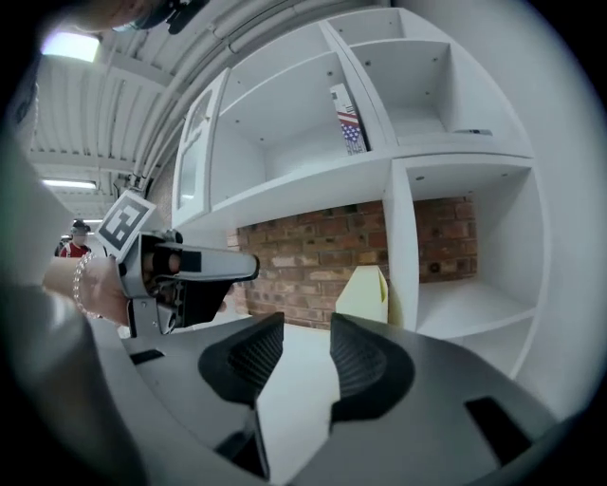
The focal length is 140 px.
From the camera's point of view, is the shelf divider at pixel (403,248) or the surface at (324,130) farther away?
Looks like the surface at (324,130).
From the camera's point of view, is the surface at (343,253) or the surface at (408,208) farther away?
Looks like the surface at (343,253).
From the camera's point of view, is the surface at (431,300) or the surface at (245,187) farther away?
Looks like the surface at (245,187).
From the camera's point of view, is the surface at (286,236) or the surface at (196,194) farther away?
Looks like the surface at (286,236).
